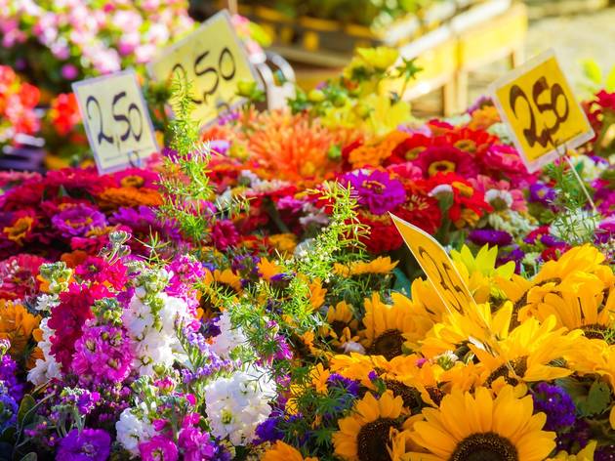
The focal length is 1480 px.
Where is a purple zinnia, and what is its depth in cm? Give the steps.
Position in the image: (376, 190)
Edge pixels: (344, 176), (404, 201)
Size in the image = √((404 − 344)² + (201 − 176)²) = 65 px
Real size ≈ 8.3 cm
Distance from the camera = focal length × real size / size in the image = 1480 × 8.3 / 65 = 189.0 cm
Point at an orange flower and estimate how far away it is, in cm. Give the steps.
Position in the image: (295, 146)
Edge pixels: (245, 139), (355, 138)
Size in the image = √((355 − 245)² + (139 − 138)²) = 110 px
Real size ≈ 17.3 cm
Distance from the camera = focal length × real size / size in the image = 1480 × 17.3 / 110 = 232.8 cm
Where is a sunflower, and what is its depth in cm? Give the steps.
Position in the image: (528, 354)
Edge pixels: (480, 369), (581, 333)
Size in the image = √((581 − 480)² + (369 − 333)²) = 107 px
Real size ≈ 9.8 cm
Distance from the camera = focal length × real size / size in the image = 1480 × 9.8 / 107 = 135.6 cm
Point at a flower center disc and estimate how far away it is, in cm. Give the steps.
Position in the image: (388, 345)
Edge pixels: (370, 354), (402, 336)
Size in the image = √((402 − 370)² + (354 − 336)²) = 37 px
Real size ≈ 3.9 cm
Distance from the camera = focal length × real size / size in the image = 1480 × 3.9 / 37 = 156.0 cm
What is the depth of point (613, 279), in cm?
147.0
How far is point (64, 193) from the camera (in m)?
2.091
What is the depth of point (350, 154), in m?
2.188
